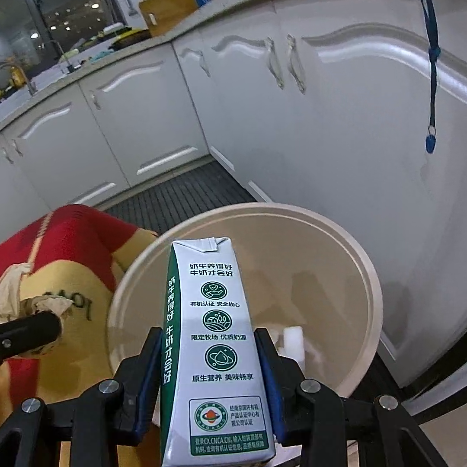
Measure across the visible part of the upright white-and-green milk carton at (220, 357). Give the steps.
Physical size ≈ 3.6 cm
Edge pixels: (161, 359), (257, 356)
Apparent size = √((257 − 161)² + (359 − 356)²) = 96 px
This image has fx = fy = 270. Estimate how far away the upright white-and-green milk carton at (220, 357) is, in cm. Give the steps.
Distance = focal length × physical size ÷ apparent size = 270 × 3.6 ÷ 96 = 10.1 cm
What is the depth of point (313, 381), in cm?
7.7
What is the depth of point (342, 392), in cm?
15.5
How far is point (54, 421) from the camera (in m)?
0.06
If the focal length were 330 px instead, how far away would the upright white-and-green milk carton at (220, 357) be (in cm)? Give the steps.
Distance = focal length × physical size ÷ apparent size = 330 × 3.6 ÷ 96 = 12.4 cm
